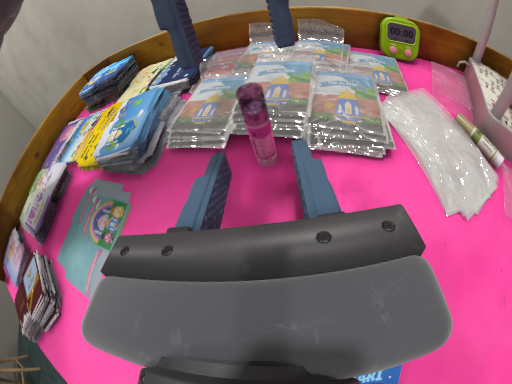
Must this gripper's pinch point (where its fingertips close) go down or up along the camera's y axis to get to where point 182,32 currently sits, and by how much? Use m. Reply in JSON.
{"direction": "up", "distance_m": 0.065}

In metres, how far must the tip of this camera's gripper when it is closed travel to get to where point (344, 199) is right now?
0.082

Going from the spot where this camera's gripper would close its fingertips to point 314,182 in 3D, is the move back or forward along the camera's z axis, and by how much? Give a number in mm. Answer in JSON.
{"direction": "back", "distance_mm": 51}

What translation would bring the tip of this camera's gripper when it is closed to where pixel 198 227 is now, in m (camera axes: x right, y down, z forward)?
(-0.028, 0.040, -0.059)

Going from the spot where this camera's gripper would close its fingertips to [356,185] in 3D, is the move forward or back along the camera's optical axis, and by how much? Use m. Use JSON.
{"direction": "forward", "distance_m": 0.027}

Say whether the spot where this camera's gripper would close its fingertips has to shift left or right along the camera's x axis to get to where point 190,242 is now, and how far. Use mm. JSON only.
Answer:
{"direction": "left", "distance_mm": 25}

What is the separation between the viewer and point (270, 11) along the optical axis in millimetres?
86

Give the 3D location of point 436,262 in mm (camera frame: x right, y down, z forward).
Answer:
(150, 59, 128)

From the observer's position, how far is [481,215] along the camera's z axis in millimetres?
130

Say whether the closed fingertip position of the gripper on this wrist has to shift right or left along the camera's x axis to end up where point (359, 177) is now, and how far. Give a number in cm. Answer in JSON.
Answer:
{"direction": "right", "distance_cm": 9.1}

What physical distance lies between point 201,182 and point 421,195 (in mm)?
188

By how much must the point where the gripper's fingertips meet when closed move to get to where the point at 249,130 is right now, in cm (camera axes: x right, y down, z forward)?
(-0.8, -2.4, 1.4)

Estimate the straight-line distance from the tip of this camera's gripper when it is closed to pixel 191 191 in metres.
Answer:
0.057

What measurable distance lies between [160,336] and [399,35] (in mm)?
424

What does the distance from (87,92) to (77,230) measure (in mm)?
340

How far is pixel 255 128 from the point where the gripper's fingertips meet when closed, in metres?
0.026

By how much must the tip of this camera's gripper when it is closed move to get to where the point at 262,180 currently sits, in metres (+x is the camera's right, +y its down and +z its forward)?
(0.003, 0.013, 0.049)

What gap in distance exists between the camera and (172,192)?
0.704 ft

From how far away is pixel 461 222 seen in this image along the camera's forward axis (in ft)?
0.442

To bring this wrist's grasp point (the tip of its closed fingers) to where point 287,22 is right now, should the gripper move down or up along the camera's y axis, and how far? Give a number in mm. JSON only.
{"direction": "up", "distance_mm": 66}
